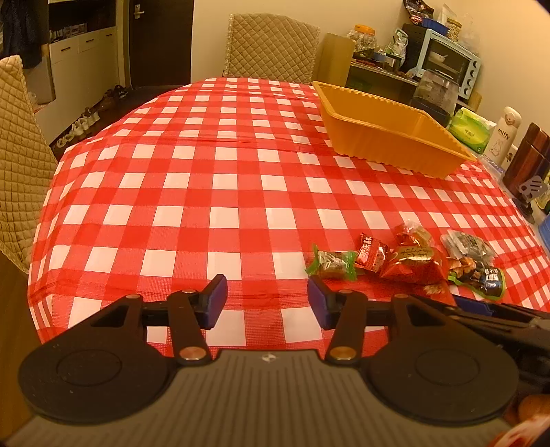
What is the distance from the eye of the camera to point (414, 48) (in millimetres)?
973

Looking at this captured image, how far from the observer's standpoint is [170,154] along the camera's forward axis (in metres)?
0.305

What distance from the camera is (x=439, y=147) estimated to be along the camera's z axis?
302 mm

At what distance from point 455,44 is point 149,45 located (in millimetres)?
2975

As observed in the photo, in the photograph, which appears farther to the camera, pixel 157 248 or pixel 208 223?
pixel 208 223

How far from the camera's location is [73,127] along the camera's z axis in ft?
5.308

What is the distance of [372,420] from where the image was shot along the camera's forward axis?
0.118 ft

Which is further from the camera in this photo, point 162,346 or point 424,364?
point 162,346

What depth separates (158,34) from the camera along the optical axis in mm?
2179

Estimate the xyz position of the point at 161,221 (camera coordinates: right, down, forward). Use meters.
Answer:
(-0.101, 0.004, 0.229)

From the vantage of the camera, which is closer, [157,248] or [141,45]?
[157,248]

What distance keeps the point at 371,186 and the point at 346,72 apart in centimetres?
90.1

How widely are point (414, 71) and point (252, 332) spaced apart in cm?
142.9

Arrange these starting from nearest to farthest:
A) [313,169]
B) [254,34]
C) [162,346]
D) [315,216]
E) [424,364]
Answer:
[424,364]
[162,346]
[315,216]
[313,169]
[254,34]

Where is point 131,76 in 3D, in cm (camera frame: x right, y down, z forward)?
(-169.9, -174.9, 249.8)

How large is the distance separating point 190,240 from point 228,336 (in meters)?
0.092

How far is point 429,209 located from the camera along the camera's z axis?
301 millimetres

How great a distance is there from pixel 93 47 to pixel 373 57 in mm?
2450

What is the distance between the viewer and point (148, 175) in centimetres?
27.4

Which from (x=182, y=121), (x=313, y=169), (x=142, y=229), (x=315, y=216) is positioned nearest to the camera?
(x=142, y=229)

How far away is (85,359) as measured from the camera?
47 mm

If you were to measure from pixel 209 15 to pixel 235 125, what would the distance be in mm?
1158

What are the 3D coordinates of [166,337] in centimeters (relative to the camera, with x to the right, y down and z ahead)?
(-7.1, 8.4, 15.4)
